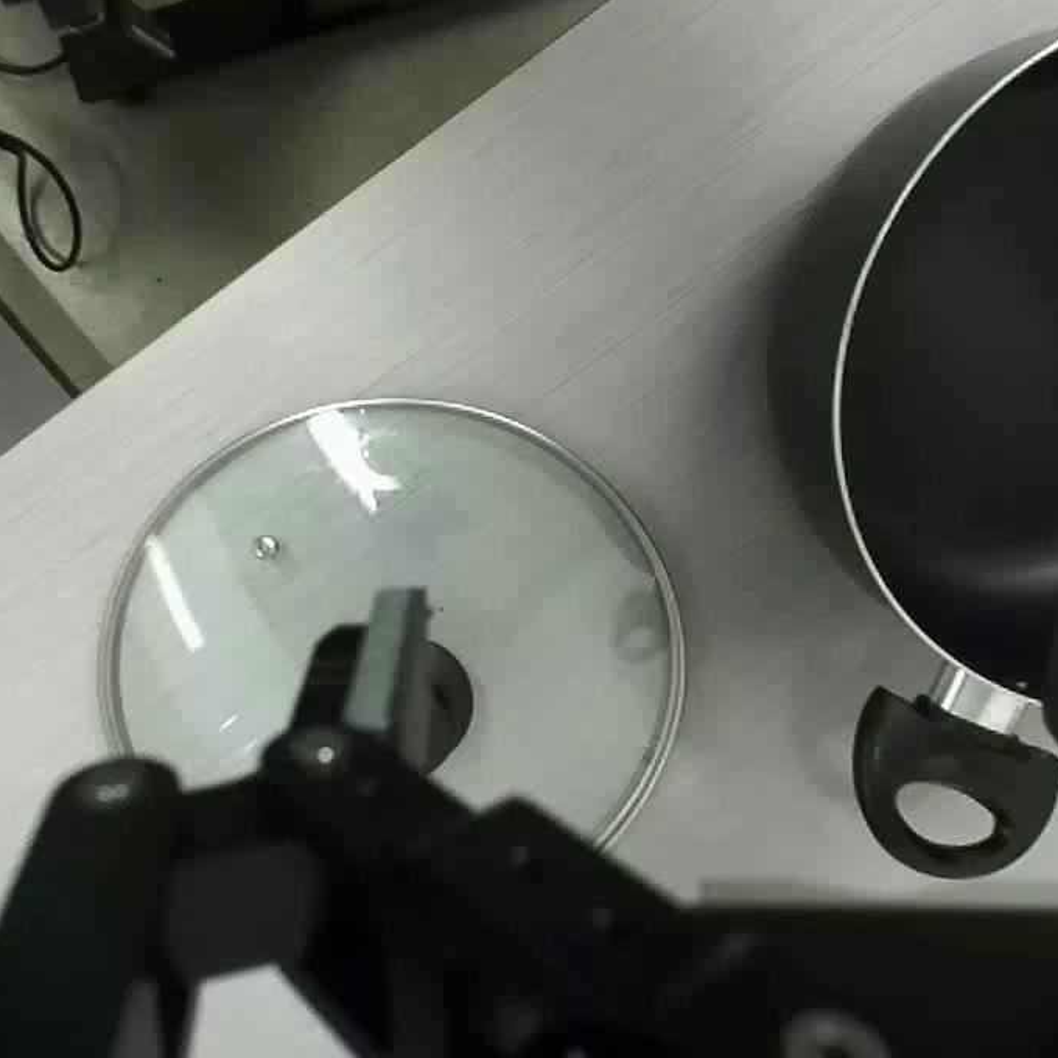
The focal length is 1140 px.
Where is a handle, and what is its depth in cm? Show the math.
Location: (923, 744)
Edges: (933, 689), (985, 873)
Apparent size = sqrt((985 - 933)^2 + (873 - 689)^2) = 191 px
Actual size ≈ 7.2 cm
Distance from the camera = focal length * actual size / apparent size = 1140 * 7.2 / 191 = 43.0 cm
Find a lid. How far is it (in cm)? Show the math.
Location: (375, 495)
Edges: (127, 567), (680, 644)
Apparent size = sqrt((680 - 127)^2 + (644 - 567)^2) = 558 px
Actual size ≈ 24.2 cm
Distance from the camera = focal length * actual size / apparent size = 1140 * 24.2 / 558 = 49.4 cm
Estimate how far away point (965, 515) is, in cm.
50.6
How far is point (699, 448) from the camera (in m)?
0.49
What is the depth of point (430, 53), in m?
1.34
